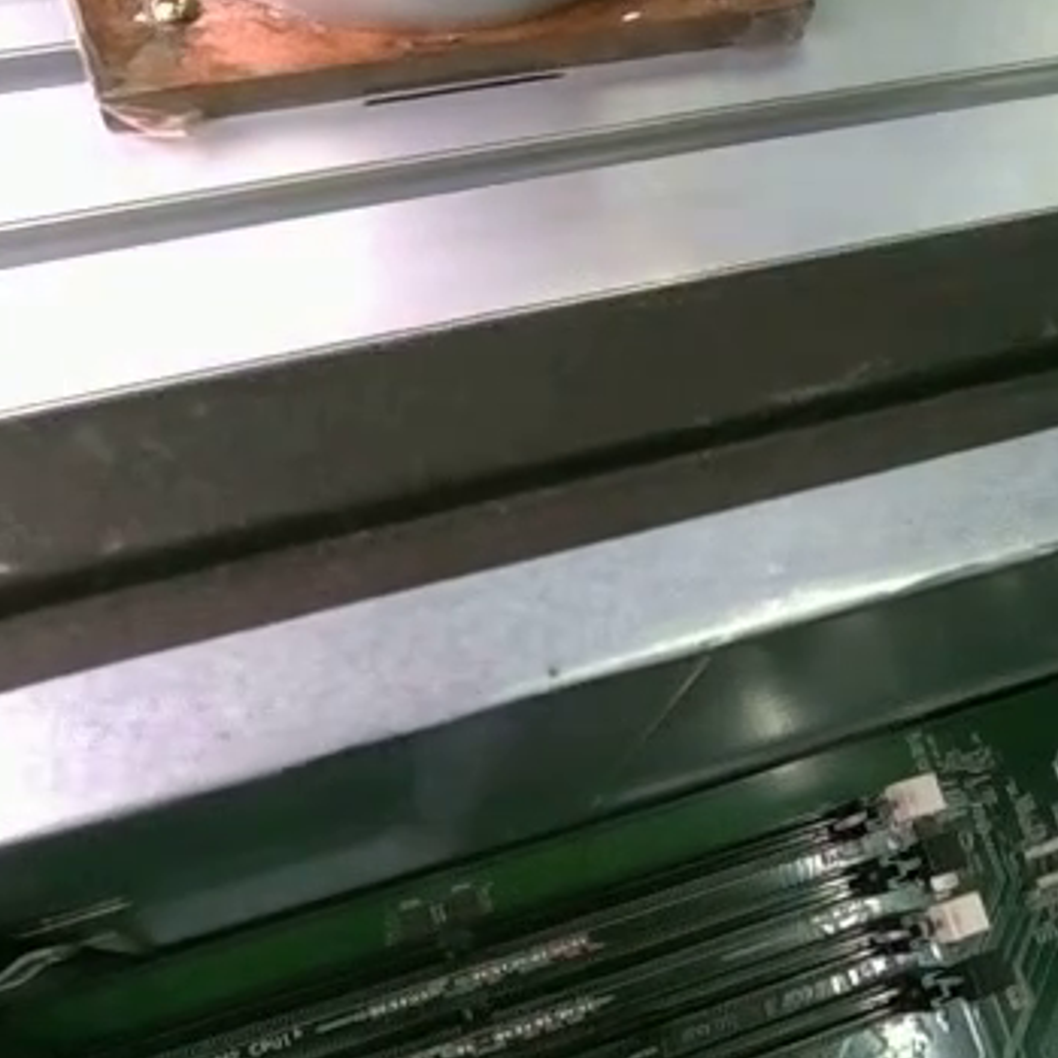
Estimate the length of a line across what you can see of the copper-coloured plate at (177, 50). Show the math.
True span ≈ 13.6 cm
Opposite edges: (83, 48), (716, 48)
Apparent span = 716 - 83 = 633 px
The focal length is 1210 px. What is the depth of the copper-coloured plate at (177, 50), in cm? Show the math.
Distance = focal length · true span / apparent span = 1210 · 13.6 / 633 = 26.0 cm
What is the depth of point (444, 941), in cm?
19.8
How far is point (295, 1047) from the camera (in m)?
0.190
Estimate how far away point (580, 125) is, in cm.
26.4
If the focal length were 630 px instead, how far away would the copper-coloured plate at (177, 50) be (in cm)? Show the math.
Distance = focal length · true span / apparent span = 630 · 13.6 / 633 = 13.5 cm
